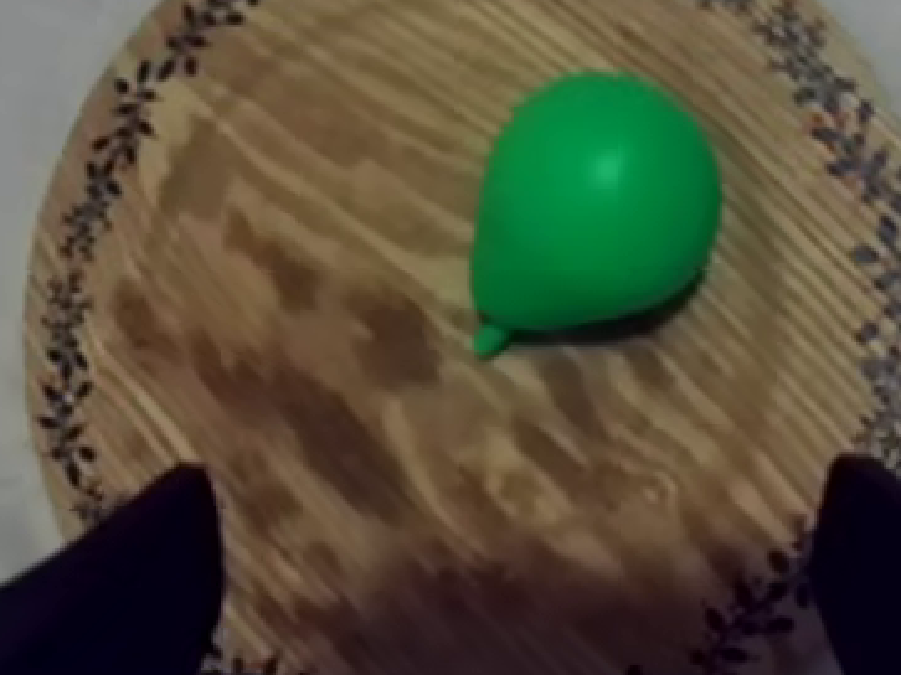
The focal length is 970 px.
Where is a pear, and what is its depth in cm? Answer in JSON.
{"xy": [596, 204], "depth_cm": 25.6}
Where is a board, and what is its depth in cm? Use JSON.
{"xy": [289, 366], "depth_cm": 33.1}
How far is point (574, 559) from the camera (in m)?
0.30
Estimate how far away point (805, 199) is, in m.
0.29
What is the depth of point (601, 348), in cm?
30.6
